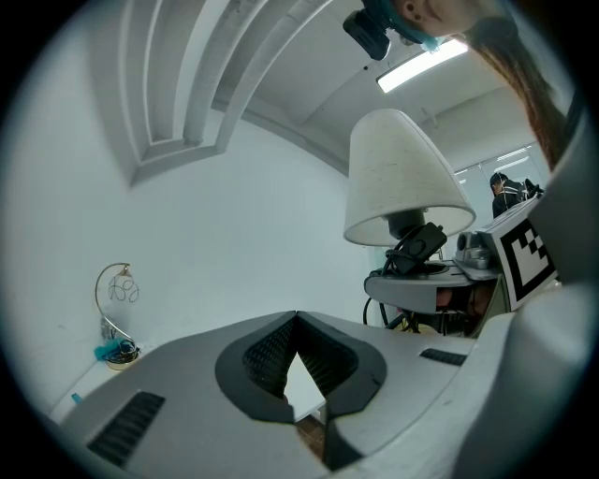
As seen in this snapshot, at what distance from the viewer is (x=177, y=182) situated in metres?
0.650

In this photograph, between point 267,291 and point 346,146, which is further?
point 346,146

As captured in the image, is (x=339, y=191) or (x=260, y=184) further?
(x=339, y=191)

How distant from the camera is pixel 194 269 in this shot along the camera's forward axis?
639 mm

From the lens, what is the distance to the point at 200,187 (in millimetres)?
741

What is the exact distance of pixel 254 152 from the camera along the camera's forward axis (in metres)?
1.055

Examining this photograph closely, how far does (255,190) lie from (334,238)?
3.015 feet

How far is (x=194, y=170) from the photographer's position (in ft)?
2.383

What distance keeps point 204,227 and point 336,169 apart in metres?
1.903

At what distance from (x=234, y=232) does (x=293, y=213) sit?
526 mm

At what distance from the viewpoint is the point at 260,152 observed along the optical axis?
109.9 cm

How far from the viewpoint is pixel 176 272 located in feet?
1.893

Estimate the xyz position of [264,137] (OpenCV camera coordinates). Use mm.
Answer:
(-344, -994, 1173)

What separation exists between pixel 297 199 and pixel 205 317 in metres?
1.112

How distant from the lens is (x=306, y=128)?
1963mm

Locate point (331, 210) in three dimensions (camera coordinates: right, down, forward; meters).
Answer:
(0.362, -0.333, 1.561)

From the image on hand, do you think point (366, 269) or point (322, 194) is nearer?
point (322, 194)
